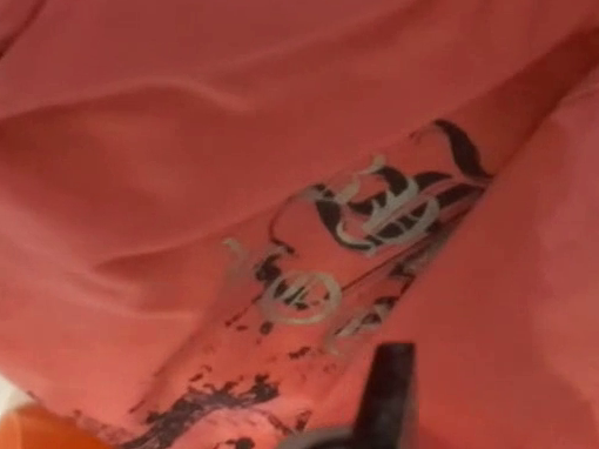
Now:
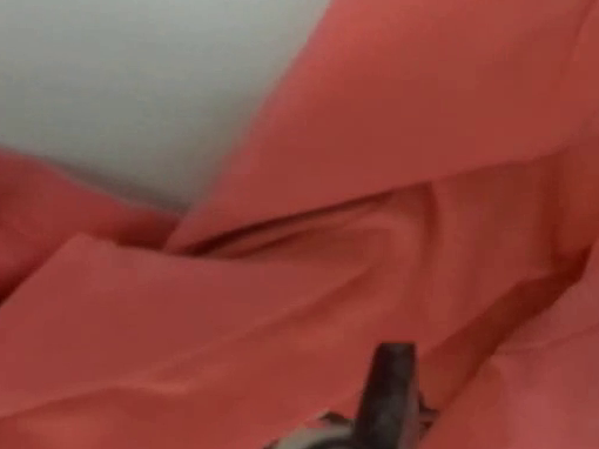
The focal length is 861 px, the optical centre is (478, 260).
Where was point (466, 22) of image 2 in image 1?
out of view
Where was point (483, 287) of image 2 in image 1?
[551, 21]
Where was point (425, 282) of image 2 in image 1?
[492, 9]
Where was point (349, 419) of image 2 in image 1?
[404, 174]
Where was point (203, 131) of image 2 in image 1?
out of view
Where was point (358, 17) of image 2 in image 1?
out of view
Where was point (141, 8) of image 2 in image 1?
out of view
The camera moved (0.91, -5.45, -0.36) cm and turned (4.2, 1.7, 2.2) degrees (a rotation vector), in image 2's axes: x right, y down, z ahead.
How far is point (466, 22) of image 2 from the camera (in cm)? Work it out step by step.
Same point in image 1: out of view, so can't triangulate
Estimated depth ≈ 19.2 cm
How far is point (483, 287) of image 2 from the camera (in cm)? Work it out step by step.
Same point in image 1: (551, 21)
Lens distortion: small
Corrected for the turn = (551, 21) rotated by (-4.2, -1.7, -2.2) degrees = (516, 86)
Shift in y = 86 - 287 = -201 px
Pixels from centre = 86 - 260 = -174 px
Depth = (focal length * move down - pixels from centre * move ahead) / shift = (861 * (-5.45) - (-174) * (-0.36)) / (-201) = (-4692.45 - 62.64) / (-201) = -4755.09 / (-201) = 23.7 cm
